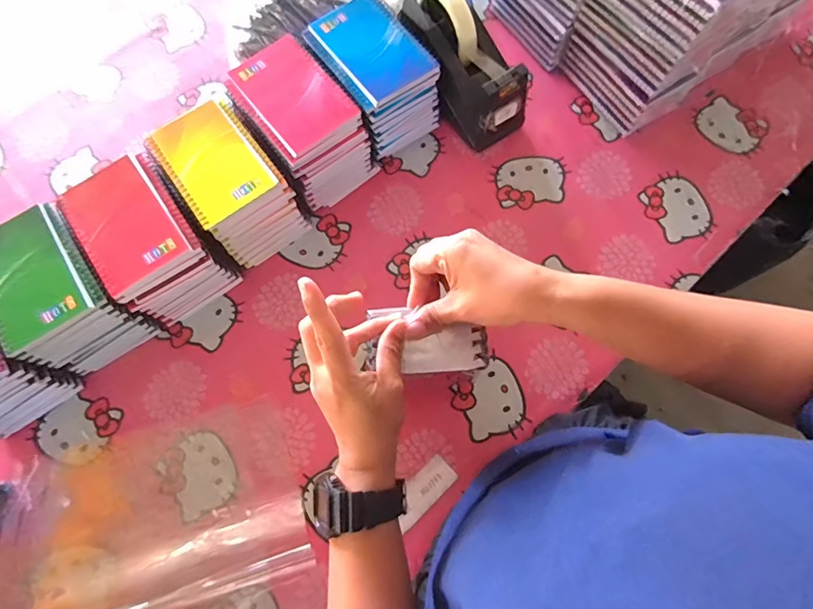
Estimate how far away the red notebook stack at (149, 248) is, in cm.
47.7
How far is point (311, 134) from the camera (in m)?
0.461
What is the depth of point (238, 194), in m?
0.451
